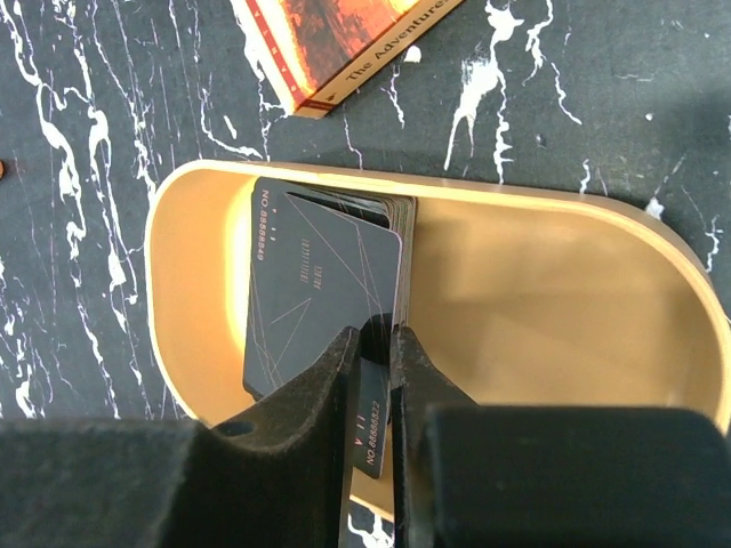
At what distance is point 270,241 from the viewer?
170mm

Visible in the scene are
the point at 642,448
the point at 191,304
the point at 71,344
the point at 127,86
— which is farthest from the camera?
the point at 71,344

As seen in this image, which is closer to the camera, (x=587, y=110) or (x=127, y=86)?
(x=587, y=110)

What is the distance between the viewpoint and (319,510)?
71mm

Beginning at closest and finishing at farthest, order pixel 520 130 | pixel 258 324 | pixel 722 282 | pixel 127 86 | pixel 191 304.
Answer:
pixel 722 282
pixel 520 130
pixel 258 324
pixel 191 304
pixel 127 86

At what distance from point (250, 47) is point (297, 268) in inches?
3.90

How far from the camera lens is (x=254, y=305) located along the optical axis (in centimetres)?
18.3

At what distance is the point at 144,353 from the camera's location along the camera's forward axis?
0.288 metres

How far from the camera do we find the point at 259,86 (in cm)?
20.3

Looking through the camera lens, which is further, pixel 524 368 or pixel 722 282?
pixel 524 368

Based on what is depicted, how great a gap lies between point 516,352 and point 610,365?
2.8 cm

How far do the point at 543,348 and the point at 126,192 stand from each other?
0.224 m

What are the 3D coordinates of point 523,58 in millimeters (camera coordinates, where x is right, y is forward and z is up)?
(47, 144, 64)

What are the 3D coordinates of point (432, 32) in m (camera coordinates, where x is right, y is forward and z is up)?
(0.022, 0.158, 0.078)

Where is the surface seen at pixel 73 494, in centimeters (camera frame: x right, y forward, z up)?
(-1.8, 3.1, -1.3)

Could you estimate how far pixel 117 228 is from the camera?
0.914 feet

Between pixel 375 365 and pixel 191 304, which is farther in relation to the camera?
pixel 191 304

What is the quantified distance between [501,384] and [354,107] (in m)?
0.110

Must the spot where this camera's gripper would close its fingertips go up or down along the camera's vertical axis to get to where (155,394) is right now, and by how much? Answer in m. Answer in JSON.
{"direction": "down", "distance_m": 0.050}

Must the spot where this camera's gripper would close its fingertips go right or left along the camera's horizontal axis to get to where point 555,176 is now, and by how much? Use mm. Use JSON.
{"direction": "right", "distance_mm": 54}

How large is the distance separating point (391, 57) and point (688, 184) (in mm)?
99

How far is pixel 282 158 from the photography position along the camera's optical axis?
0.203 m

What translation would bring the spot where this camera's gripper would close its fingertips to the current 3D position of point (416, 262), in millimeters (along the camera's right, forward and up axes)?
(15, 21, 23)

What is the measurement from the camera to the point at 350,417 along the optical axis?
0.375 ft

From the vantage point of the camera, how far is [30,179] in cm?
32.0

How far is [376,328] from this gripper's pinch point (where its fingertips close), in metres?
0.004

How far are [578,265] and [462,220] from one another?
3.9 cm
